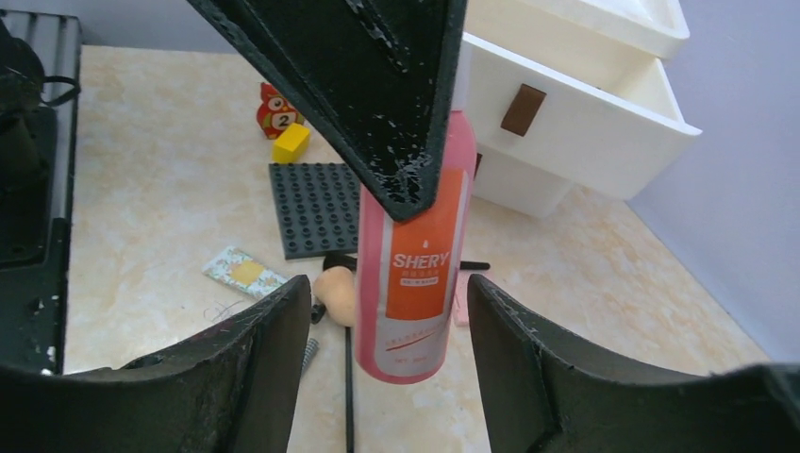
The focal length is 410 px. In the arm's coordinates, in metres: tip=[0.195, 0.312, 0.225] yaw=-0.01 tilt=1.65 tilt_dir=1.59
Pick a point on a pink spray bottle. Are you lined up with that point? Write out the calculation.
Pink spray bottle: pixel (409, 250)
Spot straight below the gripper: (389, 285)
Error right in the picture ≈ -0.005 m, ignoring height (the point only appears right of the landing spot because of the viewpoint)
Error up in the picture ≈ -0.016 m, ignoring height (the point only appears above the landing spot because of the viewpoint)
Picture right, in the arm's axes = (cos(yaw), sin(yaw)) = (cos(-0.01), sin(-0.01)) = (1.000, -0.010)
Picture up, in the arm's axes = (-sin(yaw), cos(yaw)) = (0.010, 1.000)
Move = error right × picture right + error up × picture up = -0.005 × (1.000, -0.010) + (-0.016) × (0.010, 1.000) = (-0.005, -0.016) m
Goal = tip + move = (0.195, 0.312) + (-0.005, -0.016) = (0.190, 0.296) m
Length of the move = √((-0.005)² + (-0.016)²) = 0.017 m
Lined up (within 0.02 m)? 0.017 < 0.02, so yes
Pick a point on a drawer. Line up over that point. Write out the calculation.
Drawer: pixel (609, 132)
Spot straight below the gripper: (389, 285)
Error right in the picture ≈ 0.176 m
Error up in the picture ≈ 0.187 m
Picture right, in the arm's axes = (cos(yaw), sin(yaw)) = (cos(-0.01), sin(-0.01)) = (1.000, -0.010)
Picture up, in the arm's axes = (-sin(yaw), cos(yaw)) = (0.010, 1.000)
Move = error right × picture right + error up × picture up = 0.176 × (1.000, -0.010) + 0.187 × (0.010, 1.000) = (0.178, 0.185) m
Goal = tip + move = (0.195, 0.312) + (0.178, 0.185) = (0.373, 0.497) m
Length of the move = √(0.178² + 0.185²) = 0.257 m
Lined up to begin with (within 0.02 m)? 0.257 ≥ 0.02, so no
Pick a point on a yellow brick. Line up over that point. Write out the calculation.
Yellow brick: pixel (290, 146)
Spot straight below the gripper: (389, 285)
Error right in the picture ≈ -0.073 m
Error up in the picture ≈ 0.304 m
Picture right, in the arm's axes = (cos(yaw), sin(yaw)) = (cos(-0.01), sin(-0.01)) = (1.000, -0.010)
Picture up, in the arm's axes = (-sin(yaw), cos(yaw)) = (0.010, 1.000)
Move = error right × picture right + error up × picture up = -0.073 × (1.000, -0.010) + 0.304 × (0.010, 1.000) = (-0.070, 0.305) m
Goal = tip + move = (0.195, 0.312) + (-0.070, 0.305) = (0.125, 0.617) m
Length of the move = √((-0.070)² + 0.305²) = 0.313 m
Lined up to begin with (within 0.02 m)? 0.313 ≥ 0.02, so no
